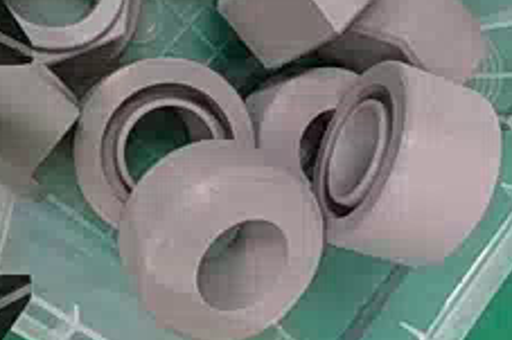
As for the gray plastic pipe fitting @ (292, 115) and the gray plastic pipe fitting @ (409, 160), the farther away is the gray plastic pipe fitting @ (292, 115).
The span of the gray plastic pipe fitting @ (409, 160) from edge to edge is 4 inches.
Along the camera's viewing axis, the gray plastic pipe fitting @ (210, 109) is 10 inches out.
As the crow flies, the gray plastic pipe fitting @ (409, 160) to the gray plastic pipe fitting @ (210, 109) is 4 inches.
